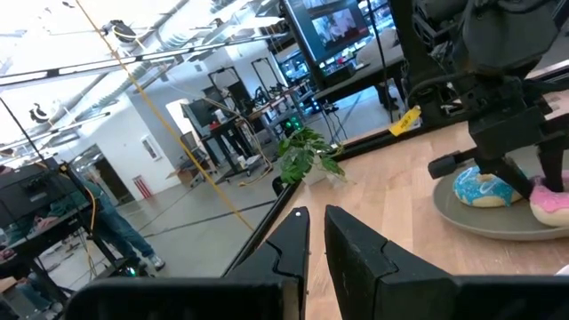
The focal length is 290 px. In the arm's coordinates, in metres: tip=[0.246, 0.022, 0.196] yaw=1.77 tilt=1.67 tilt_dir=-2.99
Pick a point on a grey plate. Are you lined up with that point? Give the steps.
Grey plate: pixel (508, 223)
Where the gripper would land if it went straight down: below the image
Error right in the image ≈ 0.174 m
Error up in the image ≈ 0.198 m
Image right, in the arm's axes = (cos(yaw), sin(yaw)) = (cos(1.77), sin(1.77)) = (-0.198, 0.980)
Image up, in the arm's axes = (-sin(yaw), cos(yaw)) = (-0.980, -0.198)
Move = error right × image right + error up × image up = 0.174 × (-0.198, 0.980) + 0.198 × (-0.980, -0.198) = (-0.228, 0.131) m
Target = tip + move = (0.246, 0.022) + (-0.228, 0.131) = (0.018, 0.153) m
Length of the move = √((-0.228)² + 0.131²) = 0.263 m
Lined up (within 0.02 m)? 0.263 ≥ 0.02, so no
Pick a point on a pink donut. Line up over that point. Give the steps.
Pink donut: pixel (548, 203)
Where the gripper would land if it went straight down: below the image
Error right in the image ≈ 0.198 m
Error up in the image ≈ 0.168 m
Image right, in the arm's axes = (cos(yaw), sin(yaw)) = (cos(1.77), sin(1.77)) = (-0.198, 0.980)
Image up, in the arm's axes = (-sin(yaw), cos(yaw)) = (-0.980, -0.198)
Move = error right × image right + error up × image up = 0.198 × (-0.198, 0.980) + 0.168 × (-0.980, -0.198) = (-0.204, 0.161) m
Target = tip + move = (0.246, 0.022) + (-0.204, 0.161) = (0.042, 0.183) m
Length of the move = √((-0.204)² + 0.161²) = 0.260 m
Lined up already (within 0.02 m)? 0.260 ≥ 0.02, so no
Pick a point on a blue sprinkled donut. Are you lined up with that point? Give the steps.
Blue sprinkled donut: pixel (483, 191)
Where the gripper would land if it went straight down: below the image
Error right in the image ≈ 0.181 m
Error up in the image ≈ 0.245 m
Image right, in the arm's axes = (cos(yaw), sin(yaw)) = (cos(1.77), sin(1.77)) = (-0.198, 0.980)
Image up, in the arm's axes = (-sin(yaw), cos(yaw)) = (-0.980, -0.198)
Move = error right × image right + error up × image up = 0.181 × (-0.198, 0.980) + 0.245 × (-0.980, -0.198) = (-0.276, 0.129) m
Target = tip + move = (0.246, 0.022) + (-0.276, 0.129) = (-0.030, 0.151) m
Length of the move = √((-0.276)² + 0.129²) = 0.305 m
Lined up (within 0.02 m)? 0.305 ≥ 0.02, so no
